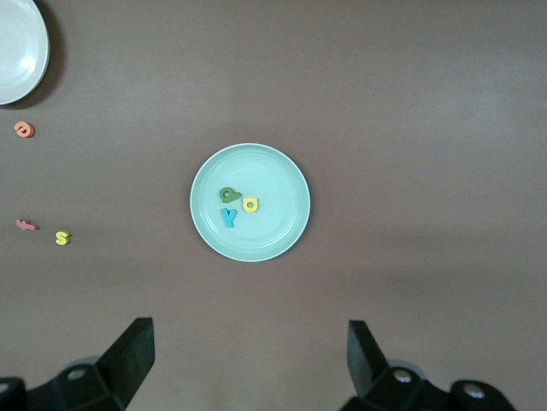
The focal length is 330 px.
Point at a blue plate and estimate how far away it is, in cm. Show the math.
Pixel: (255, 170)
Edges: (207, 159), (292, 244)
Apparent size = sqrt((292 - 207)**2 + (244 - 159)**2) = 120 px
Actual size ~ 19.9 cm
Depth = focal length * actual size / apparent size = 330 * 19.9 / 120 = 54.7 cm
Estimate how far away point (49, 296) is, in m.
0.613
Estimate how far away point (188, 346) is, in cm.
62.5
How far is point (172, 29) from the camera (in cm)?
52.7
